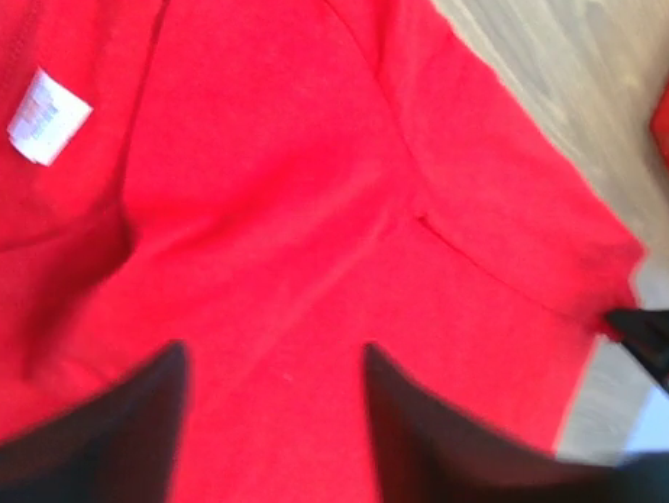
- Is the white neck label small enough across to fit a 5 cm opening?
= Yes
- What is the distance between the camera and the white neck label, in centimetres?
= 19.1
